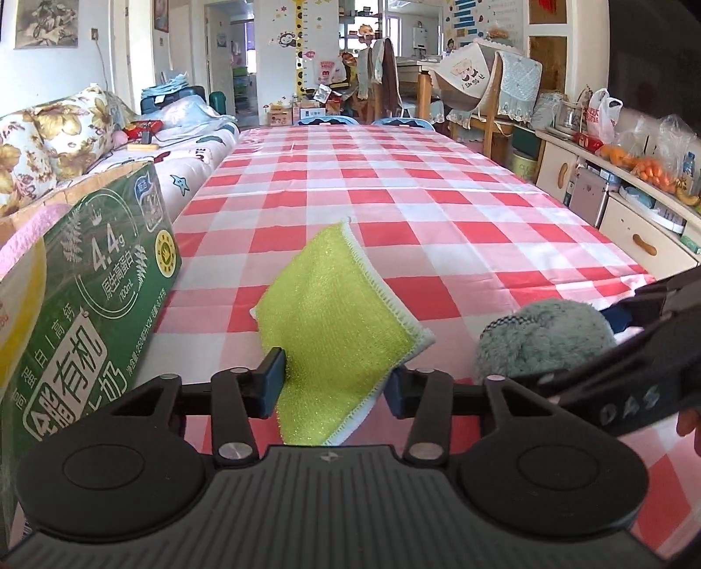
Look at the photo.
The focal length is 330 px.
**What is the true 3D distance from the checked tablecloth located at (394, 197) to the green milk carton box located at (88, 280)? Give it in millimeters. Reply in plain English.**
Around 371mm, point to point.

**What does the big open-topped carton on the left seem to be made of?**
Printed cardboard.

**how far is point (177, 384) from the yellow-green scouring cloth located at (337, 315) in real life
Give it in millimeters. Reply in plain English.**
roughly 68mm

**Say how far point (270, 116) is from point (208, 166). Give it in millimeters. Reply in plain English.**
Somewhere around 3335mm.

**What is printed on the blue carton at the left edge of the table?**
The carton is green, not blue, and it has Chinese writing and "4.4g" printed on it.

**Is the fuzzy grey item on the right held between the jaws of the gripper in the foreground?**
No, it's outside the jaws.

